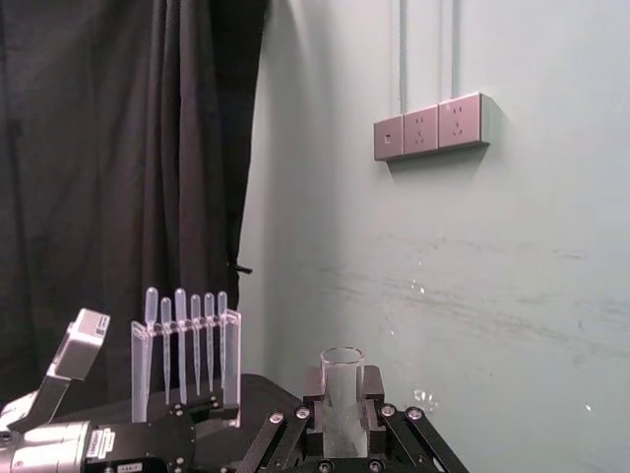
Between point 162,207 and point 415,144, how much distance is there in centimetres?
67.5

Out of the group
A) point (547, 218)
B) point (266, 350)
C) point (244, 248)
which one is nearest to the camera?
point (547, 218)

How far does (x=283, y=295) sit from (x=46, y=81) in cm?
90.4

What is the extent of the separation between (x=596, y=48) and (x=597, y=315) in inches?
15.90

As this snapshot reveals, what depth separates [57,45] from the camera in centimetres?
105.0

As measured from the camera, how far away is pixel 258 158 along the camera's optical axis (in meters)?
1.40

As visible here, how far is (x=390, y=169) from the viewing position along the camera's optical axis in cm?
90.7

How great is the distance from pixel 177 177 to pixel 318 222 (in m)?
0.40

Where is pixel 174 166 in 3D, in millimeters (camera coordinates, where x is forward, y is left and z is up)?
(1001, 373, 199)

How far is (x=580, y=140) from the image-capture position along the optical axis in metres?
0.60

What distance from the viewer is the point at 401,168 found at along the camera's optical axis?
88.3 cm

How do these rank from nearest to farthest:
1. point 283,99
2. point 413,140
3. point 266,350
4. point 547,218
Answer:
point 547,218 < point 413,140 < point 283,99 < point 266,350

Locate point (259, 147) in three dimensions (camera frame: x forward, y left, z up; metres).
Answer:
(1.395, 0.214, 0.343)

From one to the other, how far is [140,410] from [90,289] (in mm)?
695

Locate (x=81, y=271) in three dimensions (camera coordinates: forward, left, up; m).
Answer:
(1.097, 0.677, -0.082)

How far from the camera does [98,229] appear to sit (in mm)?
1113

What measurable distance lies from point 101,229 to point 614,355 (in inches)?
47.81

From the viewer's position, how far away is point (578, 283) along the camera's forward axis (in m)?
0.60

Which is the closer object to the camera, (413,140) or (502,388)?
(502,388)

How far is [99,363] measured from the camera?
1109mm

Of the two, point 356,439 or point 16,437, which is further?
point 16,437

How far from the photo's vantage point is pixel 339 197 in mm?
1055

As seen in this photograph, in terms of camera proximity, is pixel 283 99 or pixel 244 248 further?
pixel 244 248
